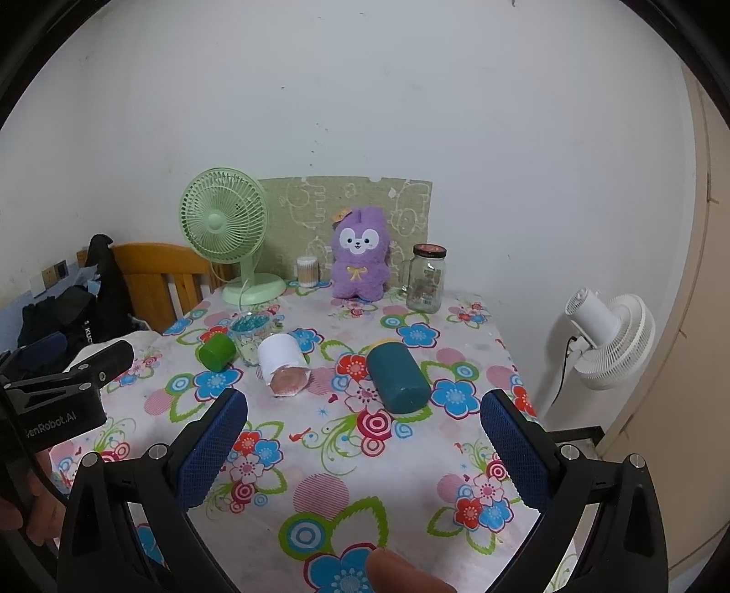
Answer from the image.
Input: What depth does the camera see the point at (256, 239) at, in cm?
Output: 56.2
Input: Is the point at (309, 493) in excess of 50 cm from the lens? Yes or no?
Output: No
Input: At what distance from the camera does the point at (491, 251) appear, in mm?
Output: 683
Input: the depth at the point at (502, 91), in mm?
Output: 481
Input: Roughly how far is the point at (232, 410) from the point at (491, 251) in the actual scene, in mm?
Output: 734
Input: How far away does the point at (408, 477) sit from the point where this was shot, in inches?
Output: 10.7
